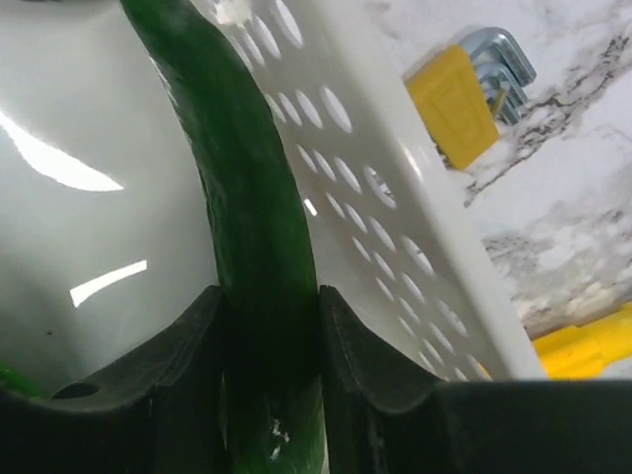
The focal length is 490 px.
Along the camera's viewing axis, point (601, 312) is 19.2 cm out.
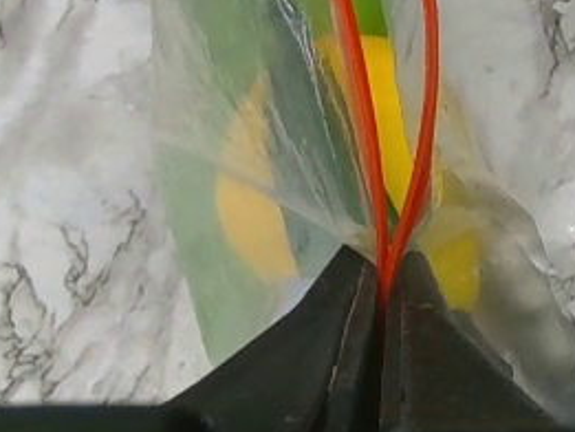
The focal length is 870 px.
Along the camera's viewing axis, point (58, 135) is 39.0 cm out.
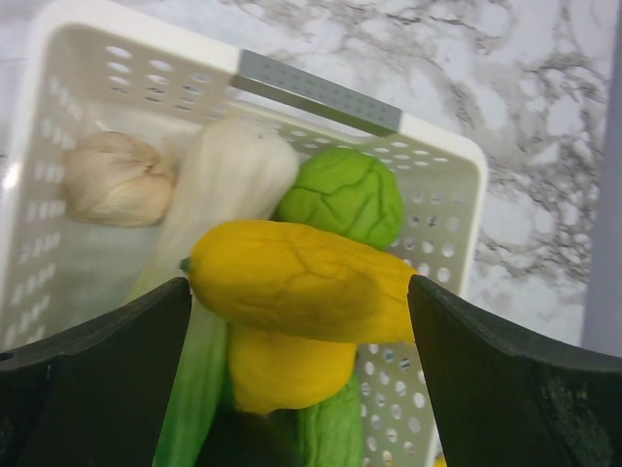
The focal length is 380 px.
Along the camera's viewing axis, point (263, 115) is 18.7 cm out.
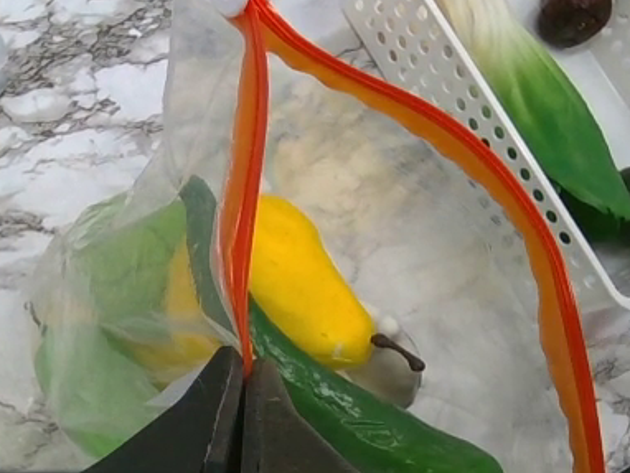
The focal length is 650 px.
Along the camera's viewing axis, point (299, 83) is 45.5 cm out.
